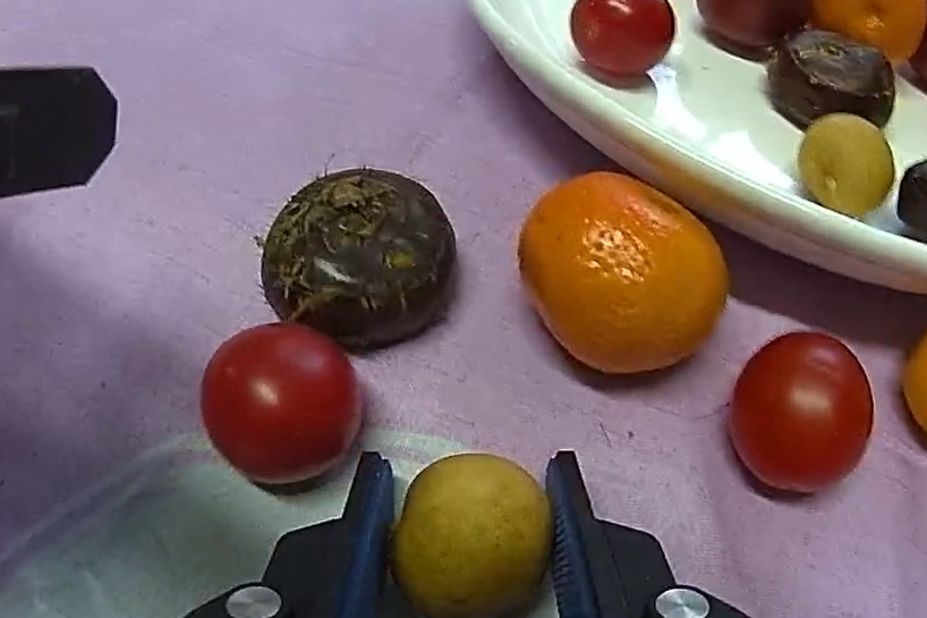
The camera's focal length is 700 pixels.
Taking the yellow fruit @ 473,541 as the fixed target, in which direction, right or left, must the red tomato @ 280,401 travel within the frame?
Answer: right
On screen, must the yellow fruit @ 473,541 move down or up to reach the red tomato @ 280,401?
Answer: up
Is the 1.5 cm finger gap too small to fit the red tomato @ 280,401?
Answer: yes
